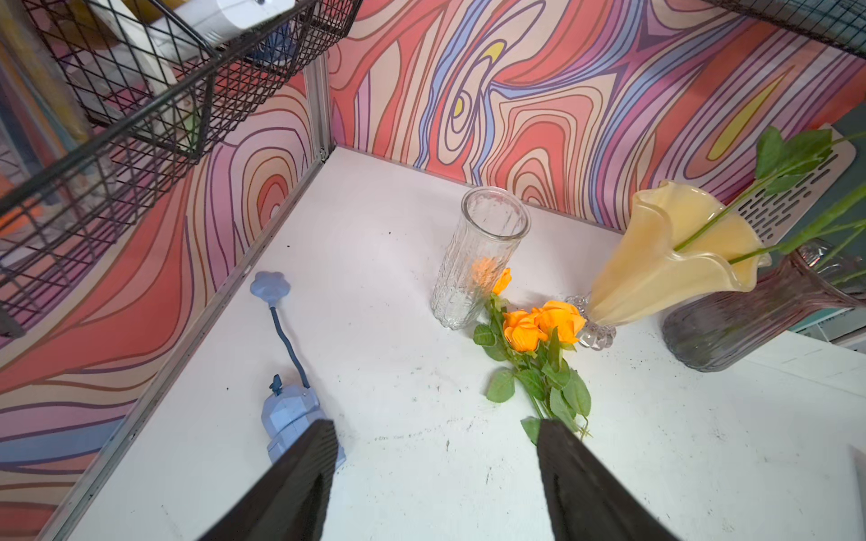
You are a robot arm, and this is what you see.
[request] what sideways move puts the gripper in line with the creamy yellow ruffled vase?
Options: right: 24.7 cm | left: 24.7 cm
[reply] right: 24.7 cm
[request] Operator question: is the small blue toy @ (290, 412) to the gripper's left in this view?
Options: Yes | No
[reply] Yes
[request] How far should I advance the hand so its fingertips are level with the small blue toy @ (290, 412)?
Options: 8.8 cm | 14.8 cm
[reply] 14.8 cm
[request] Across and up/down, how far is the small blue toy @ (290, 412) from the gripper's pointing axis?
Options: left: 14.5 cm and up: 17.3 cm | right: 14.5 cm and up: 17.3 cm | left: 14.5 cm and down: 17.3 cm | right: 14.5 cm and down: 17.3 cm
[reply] left: 14.5 cm and down: 17.3 cm
